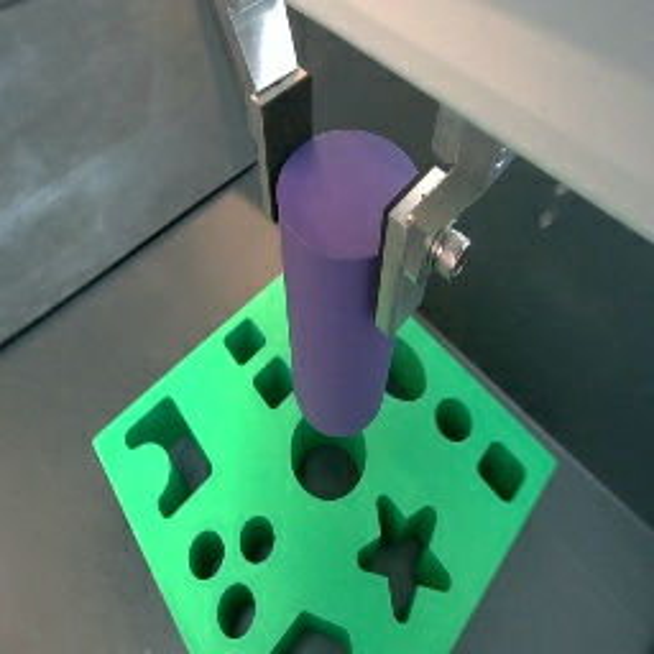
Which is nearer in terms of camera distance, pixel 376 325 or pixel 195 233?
pixel 376 325

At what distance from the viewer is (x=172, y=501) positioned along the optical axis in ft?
0.91

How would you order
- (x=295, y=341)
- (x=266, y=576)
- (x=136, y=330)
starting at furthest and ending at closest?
(x=136, y=330), (x=266, y=576), (x=295, y=341)

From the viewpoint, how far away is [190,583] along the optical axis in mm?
237

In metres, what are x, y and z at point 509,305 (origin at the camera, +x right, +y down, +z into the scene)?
(0.150, -0.013, 0.313)

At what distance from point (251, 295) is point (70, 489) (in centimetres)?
20.0

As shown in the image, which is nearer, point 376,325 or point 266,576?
point 376,325

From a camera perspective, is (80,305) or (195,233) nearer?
(80,305)

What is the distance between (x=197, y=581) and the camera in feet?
0.78

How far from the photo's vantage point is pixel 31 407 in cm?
35.0

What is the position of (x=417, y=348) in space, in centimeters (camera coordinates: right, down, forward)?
(7.7, 1.3, 31.3)

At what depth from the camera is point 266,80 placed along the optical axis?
0.13 m

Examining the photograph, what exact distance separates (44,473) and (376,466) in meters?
0.27

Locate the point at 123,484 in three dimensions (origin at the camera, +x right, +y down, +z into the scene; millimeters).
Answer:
(-131, 79, 265)

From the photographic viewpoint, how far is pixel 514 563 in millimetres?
287

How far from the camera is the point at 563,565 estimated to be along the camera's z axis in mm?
286

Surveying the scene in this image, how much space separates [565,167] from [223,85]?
1.595 feet

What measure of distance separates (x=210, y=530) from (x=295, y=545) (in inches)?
2.13

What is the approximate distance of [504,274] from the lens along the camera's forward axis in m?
0.30

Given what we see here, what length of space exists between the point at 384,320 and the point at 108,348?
0.33 meters

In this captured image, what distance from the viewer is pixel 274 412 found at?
0.949 ft

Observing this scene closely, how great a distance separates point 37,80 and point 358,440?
410 mm

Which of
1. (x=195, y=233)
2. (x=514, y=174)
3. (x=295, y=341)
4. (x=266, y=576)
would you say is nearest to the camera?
(x=295, y=341)
